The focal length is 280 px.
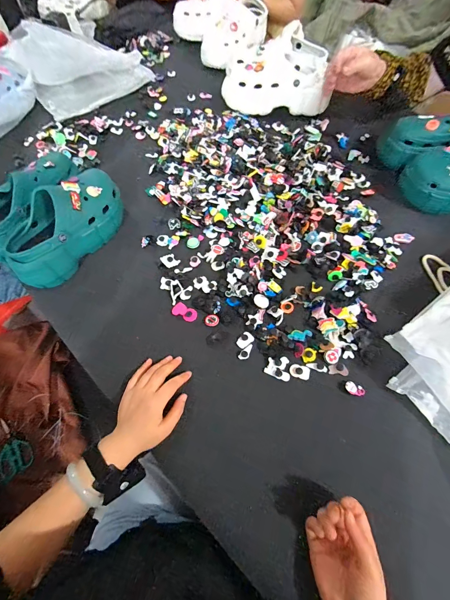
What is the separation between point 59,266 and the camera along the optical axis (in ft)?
1.667

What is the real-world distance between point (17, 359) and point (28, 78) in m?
0.805

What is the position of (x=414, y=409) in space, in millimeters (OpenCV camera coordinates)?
(281, 165, 413)

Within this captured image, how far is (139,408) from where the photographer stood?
0.395 meters

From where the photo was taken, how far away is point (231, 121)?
2.383ft

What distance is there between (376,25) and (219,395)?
59.39 inches

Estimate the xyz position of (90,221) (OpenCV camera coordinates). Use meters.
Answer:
(-0.259, -0.148, 0.532)

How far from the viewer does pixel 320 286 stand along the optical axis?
0.526m

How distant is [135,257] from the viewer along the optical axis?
22.30 inches

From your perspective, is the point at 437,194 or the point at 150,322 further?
the point at 437,194

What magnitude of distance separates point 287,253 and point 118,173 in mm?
463

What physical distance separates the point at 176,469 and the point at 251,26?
46.92 inches

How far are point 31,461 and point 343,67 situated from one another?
45.20 inches

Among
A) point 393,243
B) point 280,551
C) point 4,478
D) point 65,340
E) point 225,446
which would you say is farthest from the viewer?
point 4,478

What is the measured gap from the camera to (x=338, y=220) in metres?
0.602

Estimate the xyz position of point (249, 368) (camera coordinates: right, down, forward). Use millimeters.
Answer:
(39, 117, 456)

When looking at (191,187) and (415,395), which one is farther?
(191,187)

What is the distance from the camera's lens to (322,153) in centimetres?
69.3

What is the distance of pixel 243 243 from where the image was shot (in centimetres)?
56.5

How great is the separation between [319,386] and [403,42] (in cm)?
130.3

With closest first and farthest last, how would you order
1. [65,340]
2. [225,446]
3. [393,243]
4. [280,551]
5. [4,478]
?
1. [280,551]
2. [225,446]
3. [65,340]
4. [393,243]
5. [4,478]

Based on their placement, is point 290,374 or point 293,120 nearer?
point 290,374

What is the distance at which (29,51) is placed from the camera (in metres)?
0.750
